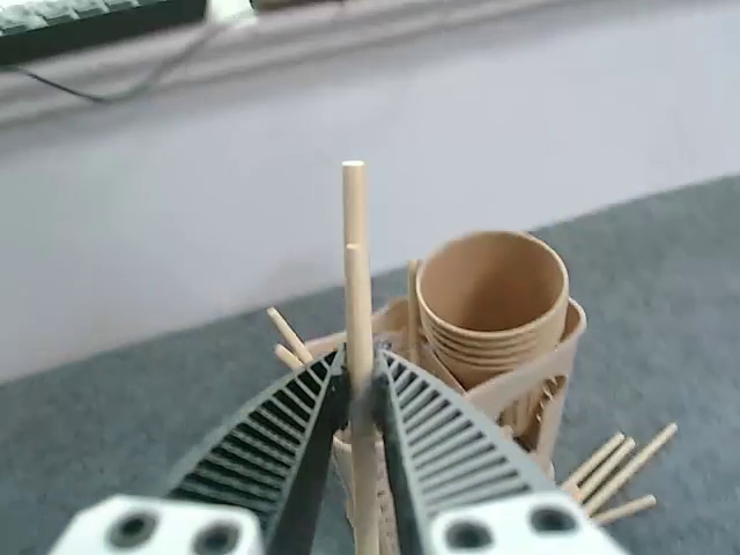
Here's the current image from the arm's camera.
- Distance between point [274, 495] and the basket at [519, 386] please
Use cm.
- roughly 20.7 centimeters
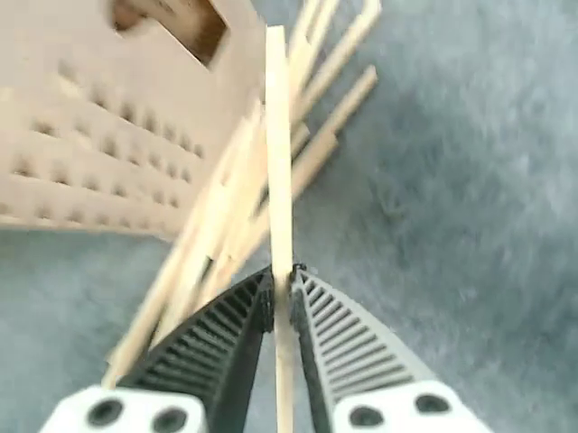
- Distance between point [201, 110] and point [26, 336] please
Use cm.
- roughly 20.1 centimeters
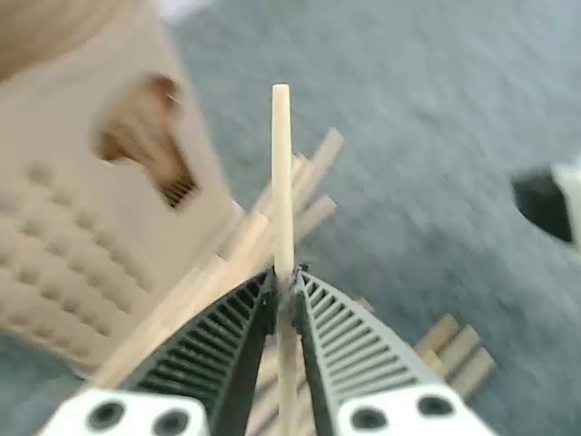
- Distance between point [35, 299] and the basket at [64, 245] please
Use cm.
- roughly 2.6 centimeters
